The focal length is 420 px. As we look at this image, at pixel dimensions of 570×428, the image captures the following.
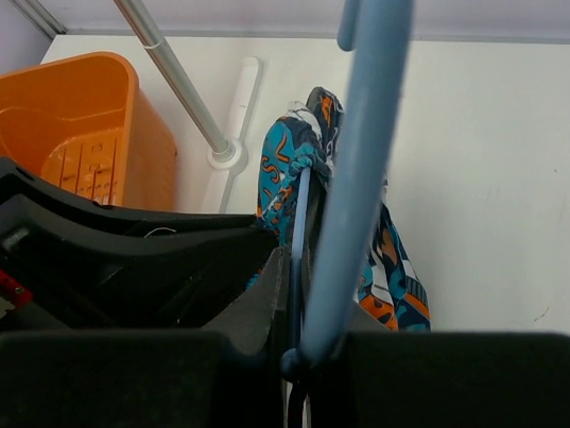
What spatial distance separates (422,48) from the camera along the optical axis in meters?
0.64

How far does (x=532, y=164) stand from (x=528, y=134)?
0.150ft

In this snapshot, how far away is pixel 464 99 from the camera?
588 millimetres

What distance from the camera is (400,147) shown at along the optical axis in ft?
1.92

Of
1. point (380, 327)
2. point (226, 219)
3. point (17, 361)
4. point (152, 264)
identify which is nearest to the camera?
point (17, 361)

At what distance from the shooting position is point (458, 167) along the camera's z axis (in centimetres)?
55.2

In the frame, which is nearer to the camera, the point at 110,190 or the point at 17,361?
the point at 17,361

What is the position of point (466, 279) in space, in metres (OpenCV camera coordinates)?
(0.220, 0.080, 0.496)

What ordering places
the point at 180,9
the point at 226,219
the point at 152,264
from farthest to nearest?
the point at 180,9, the point at 226,219, the point at 152,264

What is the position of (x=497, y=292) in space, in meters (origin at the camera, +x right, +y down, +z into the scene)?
(0.252, 0.093, 0.483)

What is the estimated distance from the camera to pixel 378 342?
0.125 feet

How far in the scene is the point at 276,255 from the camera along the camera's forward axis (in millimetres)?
136

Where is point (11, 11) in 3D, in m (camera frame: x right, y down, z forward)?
(-0.533, -0.395, 0.812)

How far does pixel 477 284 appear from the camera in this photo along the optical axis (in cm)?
49.1

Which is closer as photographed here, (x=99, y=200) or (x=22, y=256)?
(x=22, y=256)

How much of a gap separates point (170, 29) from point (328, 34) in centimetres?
31.5

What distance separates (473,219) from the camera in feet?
1.71

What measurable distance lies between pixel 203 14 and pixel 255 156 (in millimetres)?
310

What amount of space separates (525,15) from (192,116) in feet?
1.64

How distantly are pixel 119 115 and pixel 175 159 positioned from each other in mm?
119

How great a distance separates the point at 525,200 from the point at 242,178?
1.270 feet

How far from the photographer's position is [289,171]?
19.8 centimetres

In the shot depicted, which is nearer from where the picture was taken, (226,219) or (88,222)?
(88,222)
